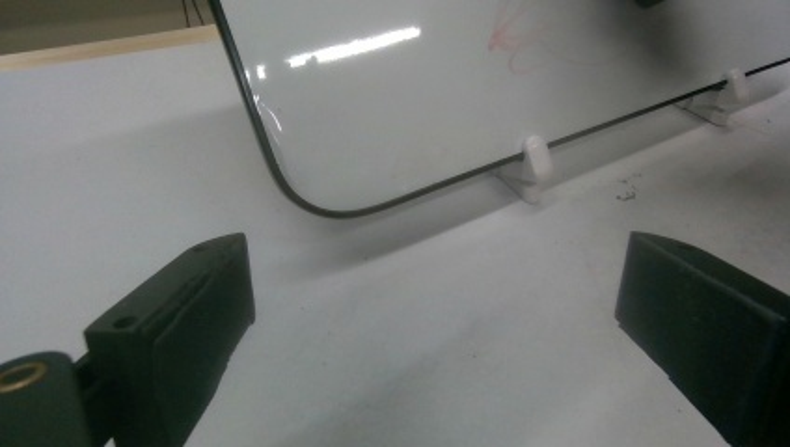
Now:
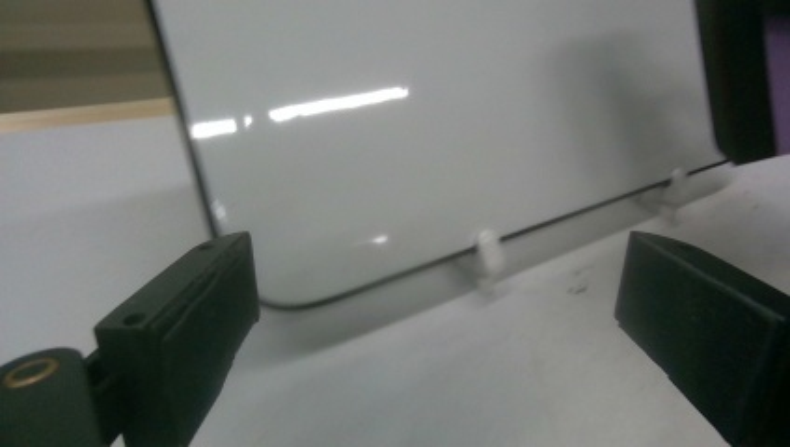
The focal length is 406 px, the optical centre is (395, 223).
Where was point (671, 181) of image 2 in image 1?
[727, 83]
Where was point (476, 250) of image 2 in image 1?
[523, 157]
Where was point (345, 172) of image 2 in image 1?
[390, 75]
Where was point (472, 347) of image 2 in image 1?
[522, 252]
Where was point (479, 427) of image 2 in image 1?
[535, 323]
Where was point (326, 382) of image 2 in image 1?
[382, 287]
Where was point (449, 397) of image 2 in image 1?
[503, 298]
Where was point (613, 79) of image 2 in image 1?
out of view
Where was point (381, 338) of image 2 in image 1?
[430, 246]
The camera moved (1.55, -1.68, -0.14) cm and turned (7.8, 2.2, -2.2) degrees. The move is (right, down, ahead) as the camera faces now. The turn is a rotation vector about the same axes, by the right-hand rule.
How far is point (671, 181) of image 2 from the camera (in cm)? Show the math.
Same point in image 1: (727, 83)
Lens distortion: small
Corrected for the turn = (727, 83) rotated by (-7.8, -2.2, 2.2) degrees = (695, 157)
Shift in x = 695 - 671 = 24 px
Pixels from centre = 695 - 395 = 300 px
Depth = (focal length * move right - pixels from centre * move ahead) / shift = (406 * 1.55 - 300 * (-0.14)) / 24 = (629.3 - (-42)) / 24 = 671.3 / 24 = 28.0 cm
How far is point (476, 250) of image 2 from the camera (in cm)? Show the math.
Same point in image 1: (523, 157)
Lens distortion: small
Corrected for the turn = (523, 157) rotated by (-7.8, -2.2, 2.2) degrees = (506, 218)
Shift in y = 218 - 250 = -32 px
Pixels from centre = 218 - 223 = -5 px
Depth = (focal length * move down - pixels from centre * move ahead) / shift = (406 * (-1.68) - (-5) * (-0.14)) / (-32) = (-682.08 - 0.7) / (-32) = -682.78 / (-32) = 21.3 cm
